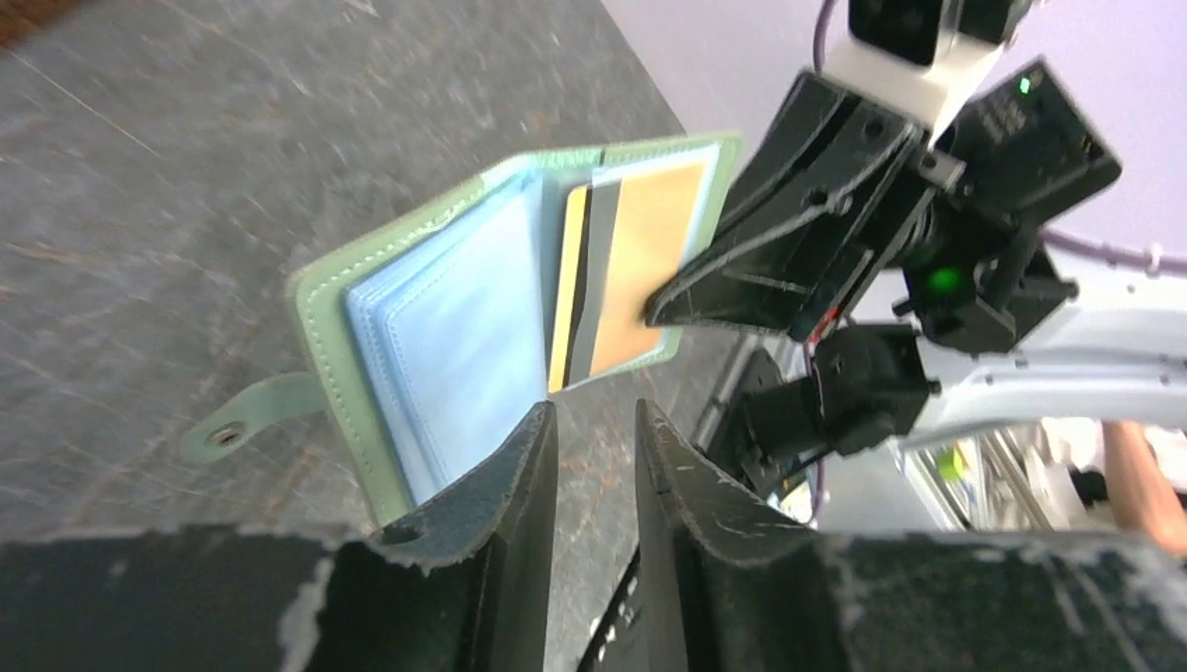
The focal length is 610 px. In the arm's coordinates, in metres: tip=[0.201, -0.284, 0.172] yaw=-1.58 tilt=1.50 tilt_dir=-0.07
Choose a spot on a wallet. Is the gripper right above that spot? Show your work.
Wallet: pixel (468, 314)
Going straight down, the gripper lands at: (327, 545)
Gap right in the picture ~ -0.030 m, after correcting for the viewing angle (in raw pixels, the point is right of the landing spot)
Gap up in the picture ~ 0.024 m
Picture right, in the arm's axes = (cos(yaw), sin(yaw)) = (cos(-1.58), sin(-1.58)) = (-0.009, -1.000)
Picture up, in the arm's axes = (-sin(yaw), cos(yaw)) = (1.000, -0.009)
Move = gap right * picture right + gap up * picture up = -0.030 * (-0.009, -1.000) + 0.024 * (1.000, -0.009) = (0.024, 0.030) m
Goal = tip + move = (0.201, -0.284) + (0.024, 0.030) = (0.225, -0.254) m
Distance to move = sqrt(0.024**2 + 0.030**2) = 0.038 m
Lined up (within 0.02 m)? 0.038 >= 0.02, so no
